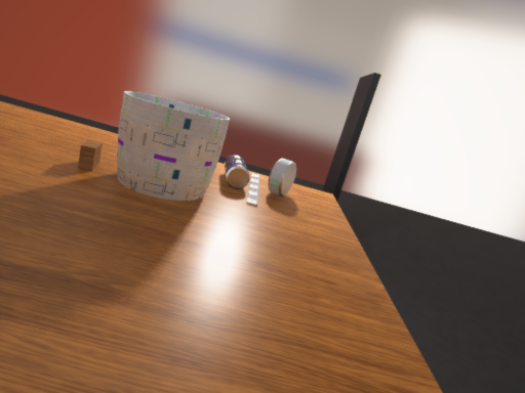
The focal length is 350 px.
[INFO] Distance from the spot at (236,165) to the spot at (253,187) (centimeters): 7.8
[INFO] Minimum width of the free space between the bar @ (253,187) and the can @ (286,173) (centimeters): 2.2
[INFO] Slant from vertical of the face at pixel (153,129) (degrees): 1
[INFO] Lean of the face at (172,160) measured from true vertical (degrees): 4
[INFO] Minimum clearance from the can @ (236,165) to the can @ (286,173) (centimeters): 4.4
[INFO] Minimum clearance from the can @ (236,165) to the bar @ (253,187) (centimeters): 1.2
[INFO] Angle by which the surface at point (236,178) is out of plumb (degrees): 0
